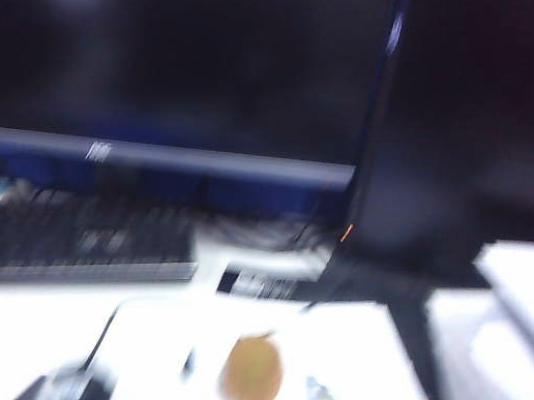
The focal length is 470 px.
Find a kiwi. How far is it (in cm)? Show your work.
Pixel: (251, 371)
Opposite edges: (226, 358), (281, 380)
Size in the image = sqrt((281 - 226)**2 + (380 - 358)**2) = 59 px
Real size ~ 5.0 cm
Depth = focal length * real size / size in the image = 470 * 5.0 / 59 = 39.8 cm
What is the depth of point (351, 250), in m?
0.57
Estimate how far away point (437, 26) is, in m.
0.42
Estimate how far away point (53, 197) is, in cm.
66.3
